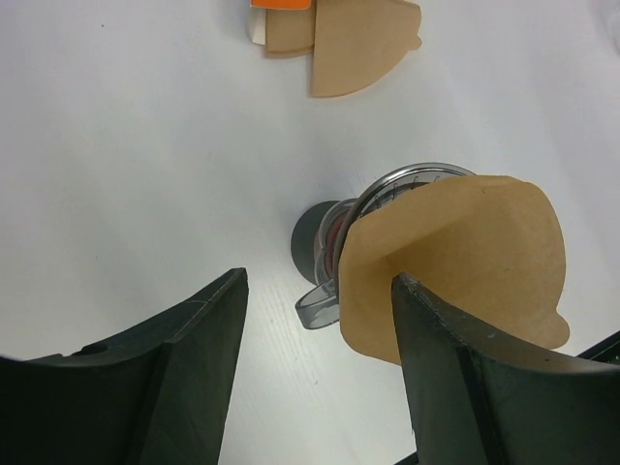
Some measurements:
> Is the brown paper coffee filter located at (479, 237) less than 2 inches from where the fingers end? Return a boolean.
false
